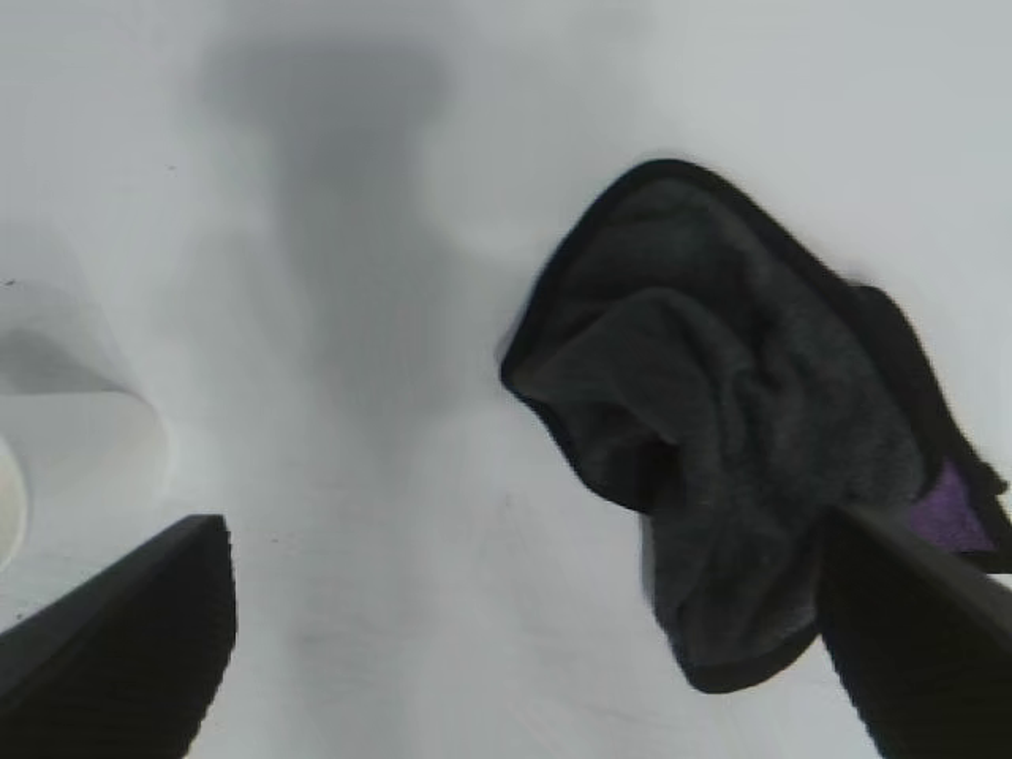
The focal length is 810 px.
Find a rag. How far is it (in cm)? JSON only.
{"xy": [743, 411], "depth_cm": 27.6}
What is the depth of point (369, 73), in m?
0.315
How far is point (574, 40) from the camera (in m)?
0.294
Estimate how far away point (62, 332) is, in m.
0.361
